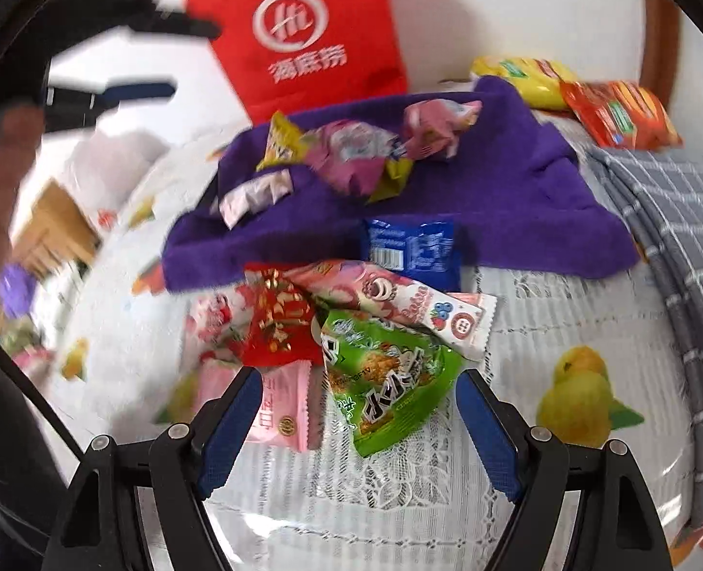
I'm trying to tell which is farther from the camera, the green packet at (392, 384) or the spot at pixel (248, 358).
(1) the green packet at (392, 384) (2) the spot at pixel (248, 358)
(2) the spot at pixel (248, 358)
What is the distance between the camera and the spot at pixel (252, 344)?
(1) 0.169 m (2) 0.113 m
(1) 0.169 m
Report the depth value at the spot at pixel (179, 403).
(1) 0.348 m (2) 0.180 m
(2) 0.180 m
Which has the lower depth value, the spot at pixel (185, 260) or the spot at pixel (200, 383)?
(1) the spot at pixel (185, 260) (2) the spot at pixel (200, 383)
(2) the spot at pixel (200, 383)
